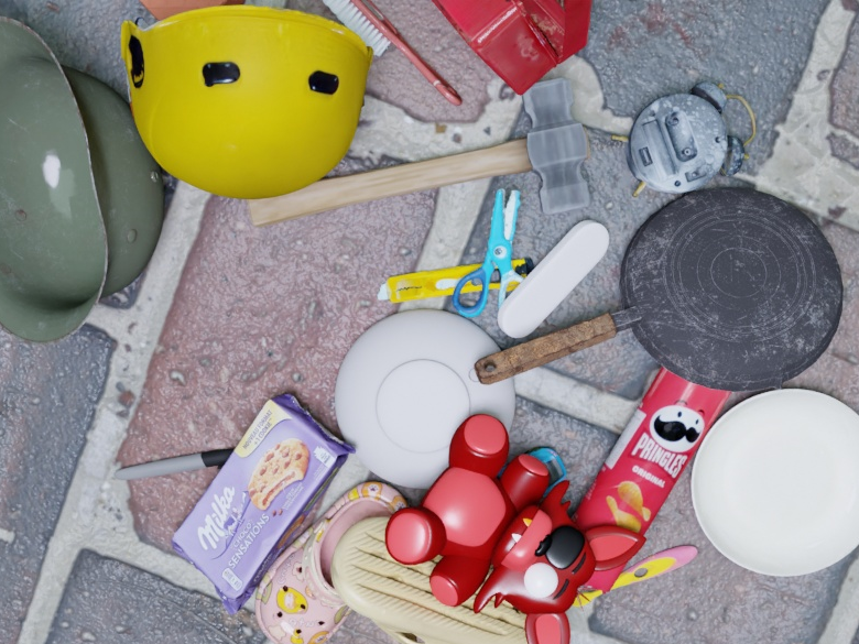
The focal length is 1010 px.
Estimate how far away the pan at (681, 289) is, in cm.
91.2
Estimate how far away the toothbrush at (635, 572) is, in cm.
100.5
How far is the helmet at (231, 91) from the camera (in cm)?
85.4
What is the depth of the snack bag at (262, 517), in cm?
97.8
